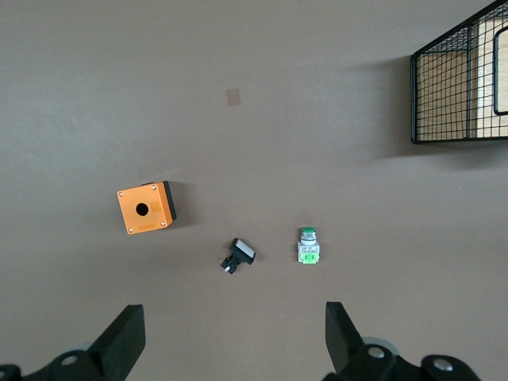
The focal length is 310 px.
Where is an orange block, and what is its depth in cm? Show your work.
Pixel: (147, 206)
Edge pixels: (122, 213), (172, 202)
Apparent size = √((172 - 122)² + (213 - 202)²) = 51 px
Real size ≈ 8.7 cm
Depth = focal length × real size / apparent size = 310 × 8.7 / 51 = 52.9 cm
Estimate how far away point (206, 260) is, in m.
0.599
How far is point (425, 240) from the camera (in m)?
0.591
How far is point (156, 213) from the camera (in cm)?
52.1
